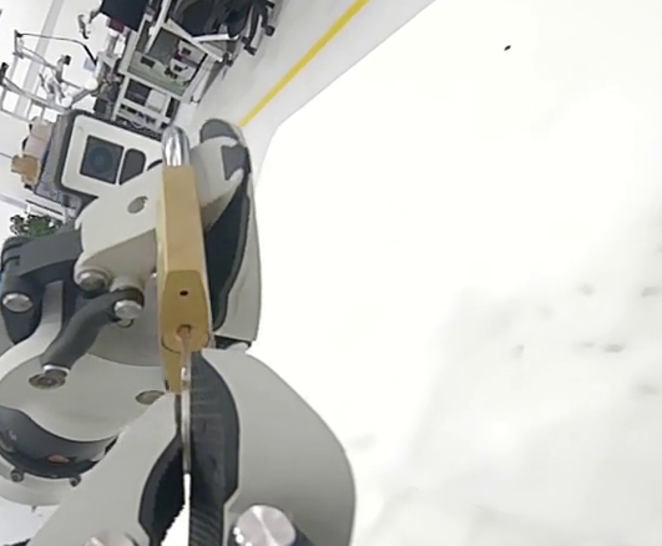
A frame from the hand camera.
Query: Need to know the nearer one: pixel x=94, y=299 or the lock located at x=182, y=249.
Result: lock located at x=182, y=249
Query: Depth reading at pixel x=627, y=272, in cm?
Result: 27.7
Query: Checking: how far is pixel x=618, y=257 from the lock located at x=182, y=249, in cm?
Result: 20.9
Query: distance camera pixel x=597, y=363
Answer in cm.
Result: 26.9
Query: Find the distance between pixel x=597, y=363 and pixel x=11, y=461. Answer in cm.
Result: 24.3
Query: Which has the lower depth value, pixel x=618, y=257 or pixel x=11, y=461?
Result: pixel x=11, y=461
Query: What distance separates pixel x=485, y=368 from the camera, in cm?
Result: 32.1
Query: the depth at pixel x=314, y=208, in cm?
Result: 58.4
